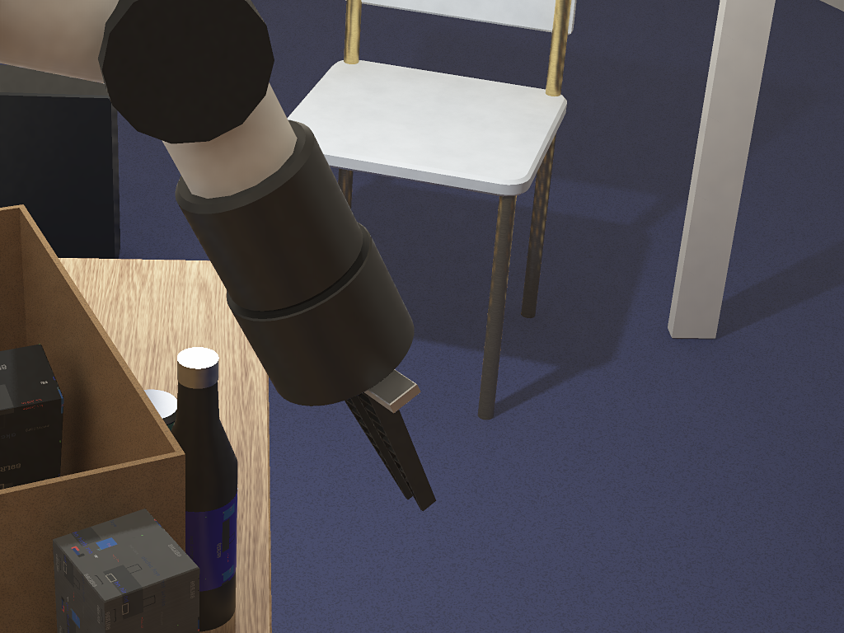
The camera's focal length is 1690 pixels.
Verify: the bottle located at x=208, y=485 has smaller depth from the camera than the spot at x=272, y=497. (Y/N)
Y
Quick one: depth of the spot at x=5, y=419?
about 1.29m
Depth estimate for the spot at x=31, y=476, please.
about 1.34m
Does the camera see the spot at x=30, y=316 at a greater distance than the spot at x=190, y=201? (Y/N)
Y
